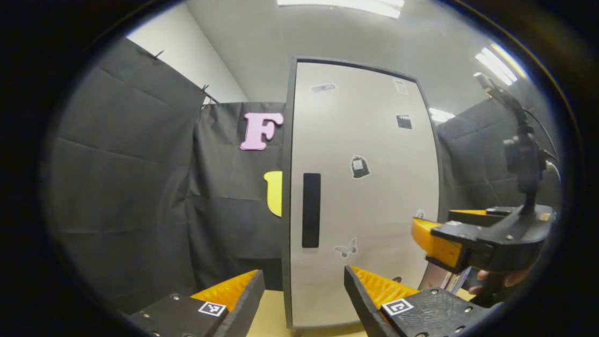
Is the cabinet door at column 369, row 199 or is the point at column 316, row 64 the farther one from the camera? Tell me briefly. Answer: The point at column 316, row 64 lies farther out.
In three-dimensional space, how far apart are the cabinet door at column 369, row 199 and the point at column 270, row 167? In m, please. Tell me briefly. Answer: Roughly 0.88 m.
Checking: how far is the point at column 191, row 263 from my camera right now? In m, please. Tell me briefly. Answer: Roughly 0.80 m from the viewpoint.
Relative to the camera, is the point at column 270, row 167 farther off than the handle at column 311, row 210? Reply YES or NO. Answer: YES
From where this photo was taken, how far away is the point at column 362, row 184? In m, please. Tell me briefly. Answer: Looks like 0.34 m.
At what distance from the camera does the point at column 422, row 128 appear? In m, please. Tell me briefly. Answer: Approximately 0.35 m.
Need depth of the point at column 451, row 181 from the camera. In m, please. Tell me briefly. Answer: It's 0.90 m away.
